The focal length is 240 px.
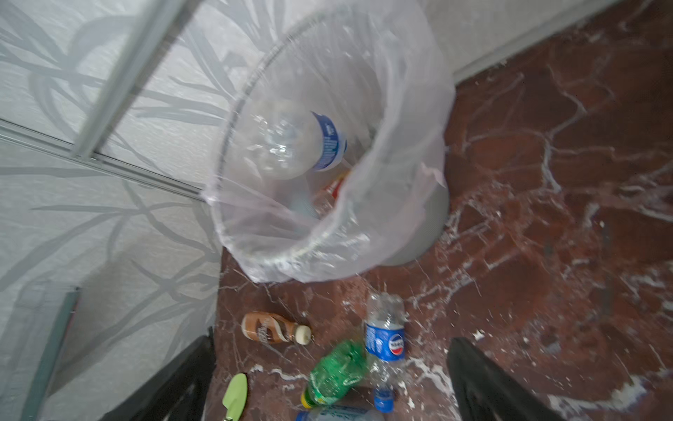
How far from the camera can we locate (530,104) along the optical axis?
0.360 meters

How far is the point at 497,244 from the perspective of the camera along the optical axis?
13.50 inches

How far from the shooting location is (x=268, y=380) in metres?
0.541

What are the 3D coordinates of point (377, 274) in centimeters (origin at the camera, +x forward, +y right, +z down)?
(44.2, 9.2, 10.8)

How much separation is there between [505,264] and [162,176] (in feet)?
2.912

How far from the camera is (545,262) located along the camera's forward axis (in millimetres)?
307

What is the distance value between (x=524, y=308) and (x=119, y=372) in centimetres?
87.2

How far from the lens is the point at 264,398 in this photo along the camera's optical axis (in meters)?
0.535

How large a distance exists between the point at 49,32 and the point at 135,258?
0.504m

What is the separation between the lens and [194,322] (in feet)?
2.462

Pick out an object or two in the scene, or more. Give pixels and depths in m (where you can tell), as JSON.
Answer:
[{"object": "Pepsi bottle", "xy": [385, 339], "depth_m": 0.360}, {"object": "clear bottle", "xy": [287, 141]}]

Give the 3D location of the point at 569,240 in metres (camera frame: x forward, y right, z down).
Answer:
(0.299, 0.306, 0.033)

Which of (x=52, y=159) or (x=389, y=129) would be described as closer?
(x=389, y=129)

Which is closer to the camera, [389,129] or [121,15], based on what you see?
[389,129]

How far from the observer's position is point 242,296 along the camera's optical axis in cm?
67.2

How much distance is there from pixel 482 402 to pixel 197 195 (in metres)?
0.914

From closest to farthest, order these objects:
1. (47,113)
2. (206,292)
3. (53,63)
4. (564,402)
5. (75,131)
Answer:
(564,402) < (53,63) < (47,113) < (75,131) < (206,292)

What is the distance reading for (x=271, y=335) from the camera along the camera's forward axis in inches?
19.74
